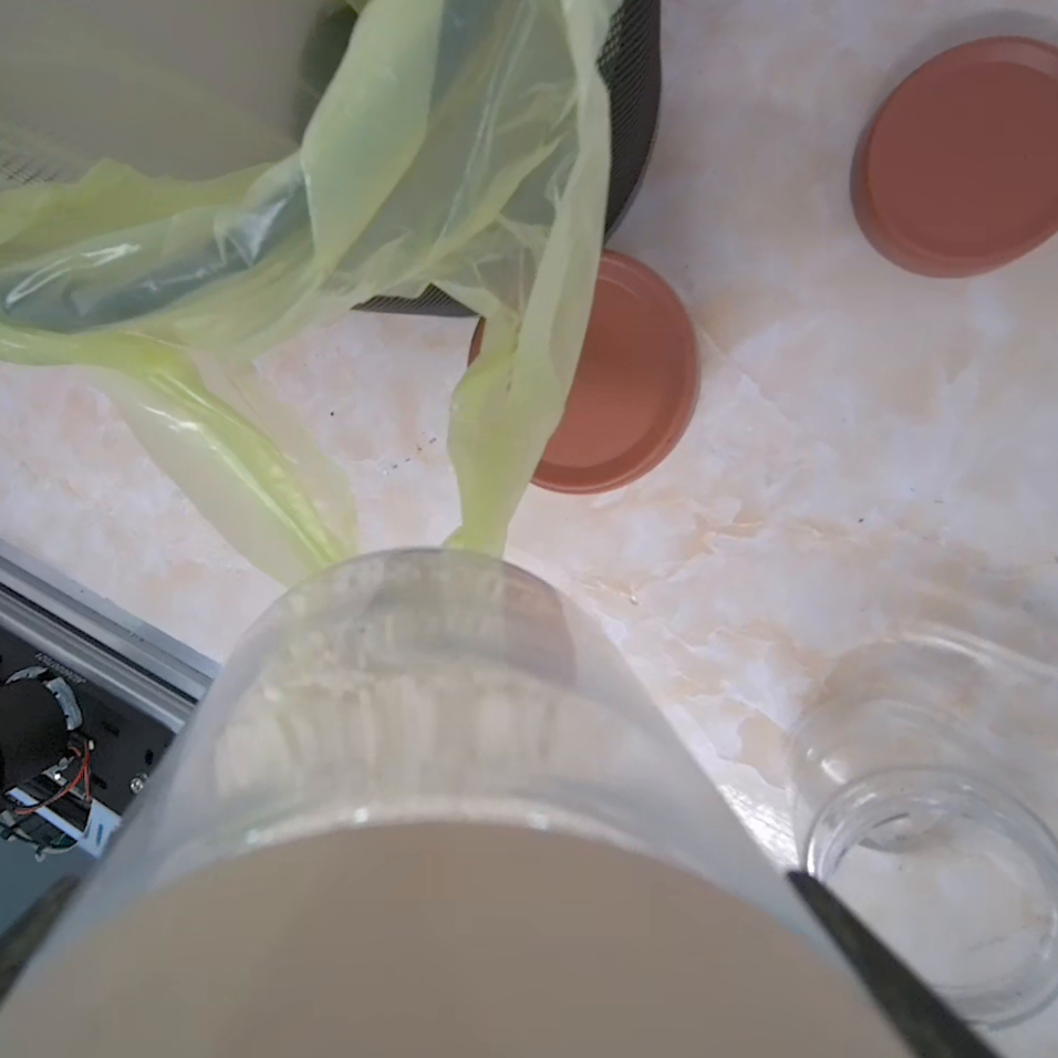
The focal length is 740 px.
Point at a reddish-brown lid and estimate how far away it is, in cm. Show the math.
Position in the image: (982, 151)
Opposite edges: (903, 80), (1054, 231)
Span in pixels = sqrt((1054 - 903)^2 + (231 - 80)^2) = 214 px
Real span: about 8.1 cm
Distance from the camera = focal length * real span / span in pixels = 740 * 8.1 / 214 = 28.0 cm
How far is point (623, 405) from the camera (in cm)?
26.2
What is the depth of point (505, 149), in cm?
12.7
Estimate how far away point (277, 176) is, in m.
0.12
